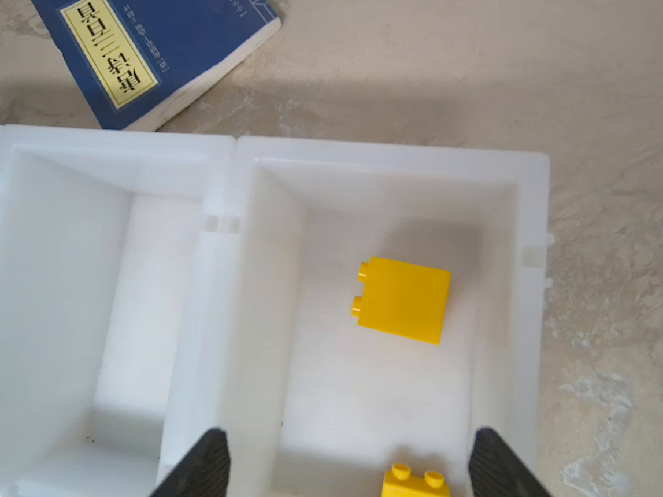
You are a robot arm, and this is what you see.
If a gripper meant to grasp the rightmost of the yellow block near column 404, row 300 or the blue book near column 149, row 4 in the image slipped onto the other one, which did it end up grasping?
=> the blue book
Suppose a camera move to centre the blue book near column 149, row 4 is too large. Which side of centre will the blue book near column 149, row 4 end up on, right or left?
=> right
Which statement about distance from the camera is true: the blue book near column 149, row 4 is nearer or the yellow block near column 404, row 300 is nearer?
=> the yellow block is nearer
